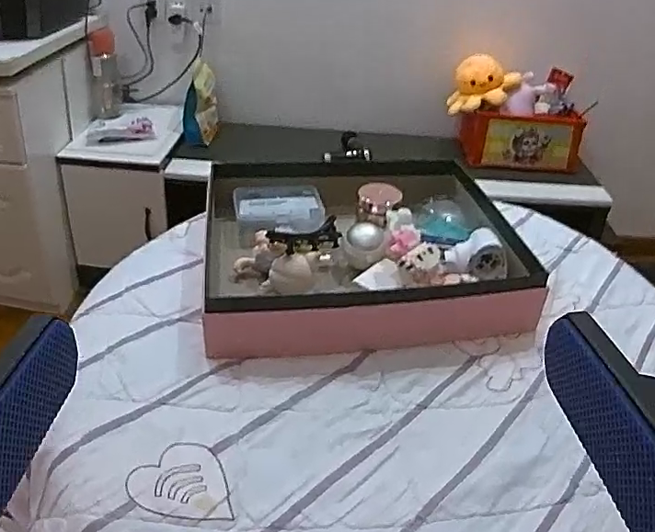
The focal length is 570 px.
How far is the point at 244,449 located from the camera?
0.361 meters

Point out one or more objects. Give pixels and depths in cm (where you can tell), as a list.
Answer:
- rose-lidded jar (380,200): 54.7 cm
- silver ball (365,245): 51.4 cm
- white cylinder (481,255): 50.0 cm
- round table (355,514): 32.5 cm
- clear plastic case (277,202)
- teal dish (443,222): 59.7 cm

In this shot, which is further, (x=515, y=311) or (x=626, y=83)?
(x=626, y=83)

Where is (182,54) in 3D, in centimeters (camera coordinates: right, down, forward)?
(-42.8, -61.1, 154.3)

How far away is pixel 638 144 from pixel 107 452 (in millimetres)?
1833

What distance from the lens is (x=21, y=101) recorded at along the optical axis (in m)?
1.136

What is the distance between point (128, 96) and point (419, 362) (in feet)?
4.856

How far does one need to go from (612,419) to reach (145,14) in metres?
1.684

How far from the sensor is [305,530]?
12.35 inches

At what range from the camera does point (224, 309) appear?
1.344 feet

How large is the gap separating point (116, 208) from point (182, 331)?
108.2cm

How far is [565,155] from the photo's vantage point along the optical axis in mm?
1465

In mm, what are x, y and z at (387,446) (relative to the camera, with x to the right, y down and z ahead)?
(41, 124, 372)

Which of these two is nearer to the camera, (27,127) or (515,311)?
(515,311)

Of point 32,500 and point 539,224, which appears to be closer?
point 32,500

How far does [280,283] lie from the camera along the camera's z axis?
18.84 inches

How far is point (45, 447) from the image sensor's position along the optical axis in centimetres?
34.1

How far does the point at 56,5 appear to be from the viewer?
49.77 inches
